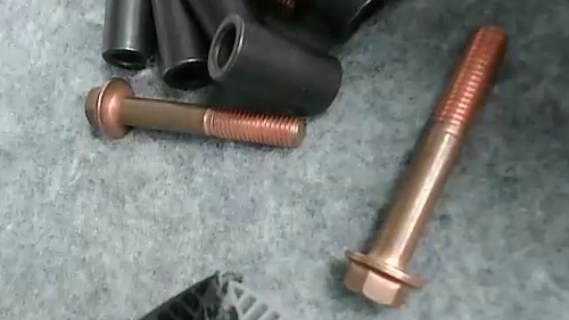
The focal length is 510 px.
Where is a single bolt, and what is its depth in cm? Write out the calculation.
Position in the image: (428, 170)
Opposite edges: (367, 297), (493, 79)
Size in the image = √((493 − 367)² + (297 − 79)²) = 252 px
Physical size ≈ 6.3 cm
Distance from the camera = focal length × physical size / size in the image = 510 × 6.3 / 252 = 12.8 cm
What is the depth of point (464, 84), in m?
0.127
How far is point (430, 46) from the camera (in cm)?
13.9
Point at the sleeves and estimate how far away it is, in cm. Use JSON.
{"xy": [274, 62], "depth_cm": 13.5}
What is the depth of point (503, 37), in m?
0.127
